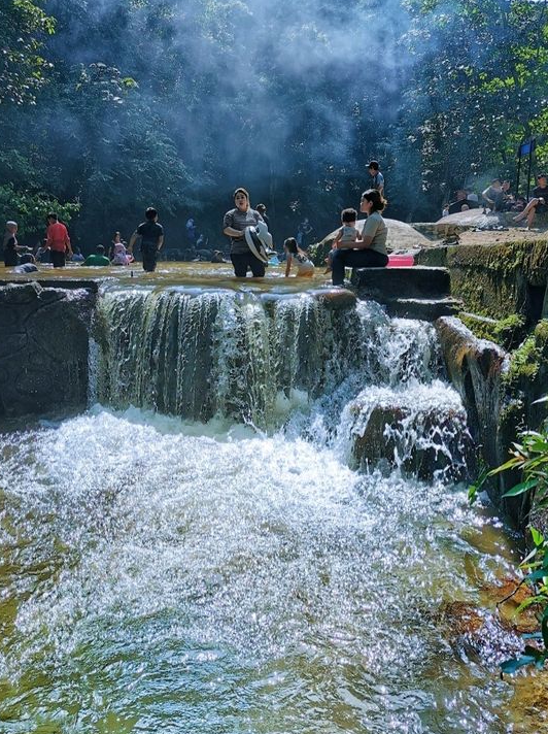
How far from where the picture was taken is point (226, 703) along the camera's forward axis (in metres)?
2.66

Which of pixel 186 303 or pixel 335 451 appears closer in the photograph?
pixel 335 451

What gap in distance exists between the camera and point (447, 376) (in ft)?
19.0

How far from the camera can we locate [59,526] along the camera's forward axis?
4.17 meters

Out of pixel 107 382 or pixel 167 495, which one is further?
pixel 107 382

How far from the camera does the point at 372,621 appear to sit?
3.20 meters

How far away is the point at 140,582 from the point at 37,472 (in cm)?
206

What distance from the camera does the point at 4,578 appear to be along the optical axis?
140 inches

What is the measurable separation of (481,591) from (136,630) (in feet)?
6.44

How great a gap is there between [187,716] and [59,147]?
19475 mm

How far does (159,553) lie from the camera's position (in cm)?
384

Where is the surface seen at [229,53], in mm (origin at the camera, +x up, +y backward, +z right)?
(13198, -23833, -1886)

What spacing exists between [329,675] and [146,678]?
2.82ft

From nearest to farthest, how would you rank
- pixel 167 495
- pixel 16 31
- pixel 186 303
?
1. pixel 167 495
2. pixel 186 303
3. pixel 16 31

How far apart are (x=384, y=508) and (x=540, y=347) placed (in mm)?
1646

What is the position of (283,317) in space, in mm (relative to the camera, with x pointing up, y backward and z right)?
(562, -6478, 108)

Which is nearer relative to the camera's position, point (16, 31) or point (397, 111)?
point (16, 31)

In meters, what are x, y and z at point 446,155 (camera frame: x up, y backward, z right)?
(7.68, -20.79, 6.25)

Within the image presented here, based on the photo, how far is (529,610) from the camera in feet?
10.6

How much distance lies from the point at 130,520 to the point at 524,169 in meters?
20.9

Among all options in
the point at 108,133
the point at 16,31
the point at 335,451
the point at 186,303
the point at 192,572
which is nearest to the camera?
the point at 192,572

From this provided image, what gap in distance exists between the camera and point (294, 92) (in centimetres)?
2414

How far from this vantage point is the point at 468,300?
241 inches
